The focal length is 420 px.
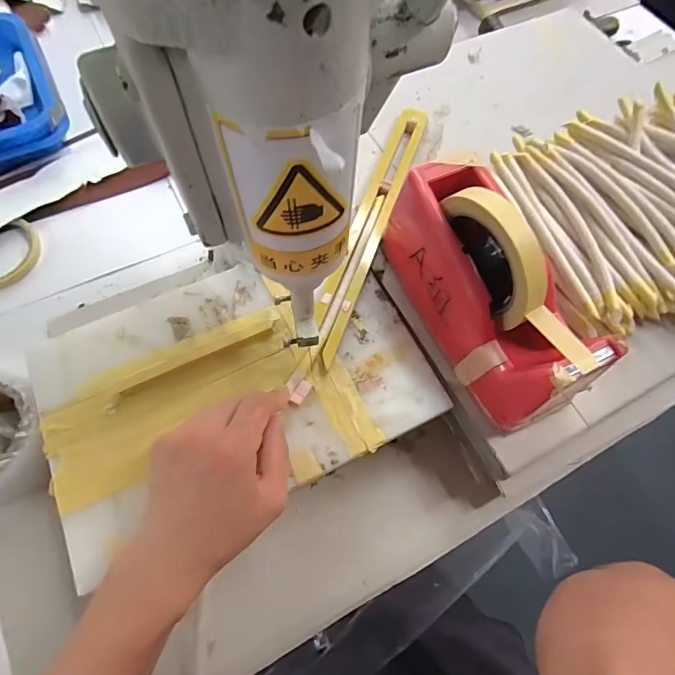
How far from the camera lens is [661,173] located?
1.193ft

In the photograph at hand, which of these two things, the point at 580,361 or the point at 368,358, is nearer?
the point at 580,361

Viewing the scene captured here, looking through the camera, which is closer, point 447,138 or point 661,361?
point 661,361

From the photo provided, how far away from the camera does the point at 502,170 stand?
0.397m

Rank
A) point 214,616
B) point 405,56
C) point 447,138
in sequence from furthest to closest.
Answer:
point 447,138 → point 214,616 → point 405,56

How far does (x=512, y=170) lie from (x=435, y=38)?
23.2cm

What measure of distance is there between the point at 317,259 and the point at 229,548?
18.9 centimetres

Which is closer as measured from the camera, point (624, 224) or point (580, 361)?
point (580, 361)

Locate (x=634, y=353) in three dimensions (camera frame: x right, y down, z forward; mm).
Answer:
(254, 13, 359)

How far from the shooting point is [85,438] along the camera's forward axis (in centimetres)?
32.0

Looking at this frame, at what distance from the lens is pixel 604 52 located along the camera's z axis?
0.537 meters

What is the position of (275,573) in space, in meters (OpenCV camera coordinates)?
(-0.052, 0.196, 0.348)

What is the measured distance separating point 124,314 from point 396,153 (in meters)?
0.311

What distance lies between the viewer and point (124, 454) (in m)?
0.315

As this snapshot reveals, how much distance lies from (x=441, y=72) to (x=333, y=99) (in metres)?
0.455

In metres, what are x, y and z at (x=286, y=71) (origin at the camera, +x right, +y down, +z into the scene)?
(-0.014, -0.074, 0.116)

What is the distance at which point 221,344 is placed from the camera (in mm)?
354

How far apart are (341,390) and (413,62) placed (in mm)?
228

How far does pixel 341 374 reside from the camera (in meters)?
0.348

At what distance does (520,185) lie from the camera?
15.28 inches

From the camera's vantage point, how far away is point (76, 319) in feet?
1.393

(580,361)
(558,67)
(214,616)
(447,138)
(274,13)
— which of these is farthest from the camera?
(558,67)

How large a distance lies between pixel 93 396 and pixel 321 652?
0.332 meters
